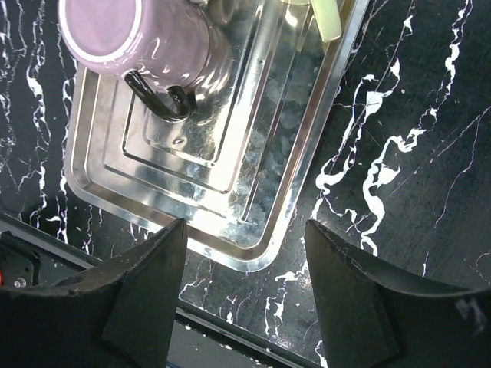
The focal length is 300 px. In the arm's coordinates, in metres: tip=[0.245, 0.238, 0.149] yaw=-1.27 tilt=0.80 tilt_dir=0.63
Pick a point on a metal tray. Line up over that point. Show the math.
Metal tray: at (225, 170)
Where the gripper would land: (291, 191)
Error right in the picture ≈ -0.065 m
Error up in the picture ≈ 0.018 m
Picture right, in the arm's axes = (cos(yaw), sin(yaw)) = (cos(-1.27), sin(-1.27)) = (0.296, -0.955)
Picture up, in the arm's axes = (-sin(yaw), cos(yaw)) = (0.955, 0.296)
Move = error right × picture right + error up × picture up = -0.065 × (0.296, -0.955) + 0.018 × (0.955, 0.296) = (-0.002, 0.067) m
New position = tip + move = (0.245, 0.238) + (-0.002, 0.067) = (0.243, 0.305) m
Distance to move = √((-0.002)² + 0.067²) = 0.067 m
Lined up before the move (within 0.02 m)? 0.067 ≥ 0.02, so no
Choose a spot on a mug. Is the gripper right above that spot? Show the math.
Mug: at (149, 42)
Where the gripper would land: (291, 191)
Error right in the picture ≈ -0.086 m
Error up in the picture ≈ 0.113 m
Picture right, in the arm's axes = (cos(yaw), sin(yaw)) = (cos(-1.27), sin(-1.27)) = (0.296, -0.955)
Picture up, in the arm's axes = (-sin(yaw), cos(yaw)) = (0.955, 0.296)
Move = error right × picture right + error up × picture up = -0.086 × (0.296, -0.955) + 0.113 × (0.955, 0.296) = (0.082, 0.116) m
New position = tip + move = (0.245, 0.238) + (0.082, 0.116) = (0.327, 0.354) m
Distance to move = √(0.082² + 0.116²) = 0.142 m
Lined up (within 0.02 m)? 0.142 ≥ 0.02, so no
